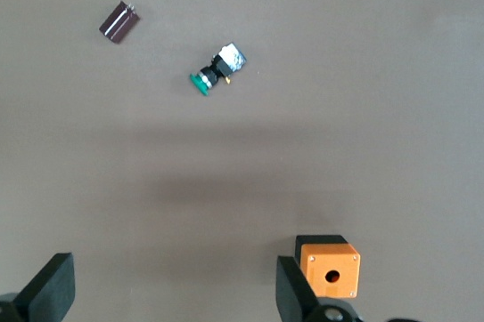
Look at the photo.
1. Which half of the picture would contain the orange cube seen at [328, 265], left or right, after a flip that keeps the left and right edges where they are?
right
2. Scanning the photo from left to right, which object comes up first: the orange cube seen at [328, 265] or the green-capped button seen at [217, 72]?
the green-capped button
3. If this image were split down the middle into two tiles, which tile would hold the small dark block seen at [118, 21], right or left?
left
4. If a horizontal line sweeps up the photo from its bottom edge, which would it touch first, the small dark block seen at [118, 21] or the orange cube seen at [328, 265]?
the orange cube
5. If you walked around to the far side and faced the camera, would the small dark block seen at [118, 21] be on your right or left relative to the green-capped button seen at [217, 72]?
right
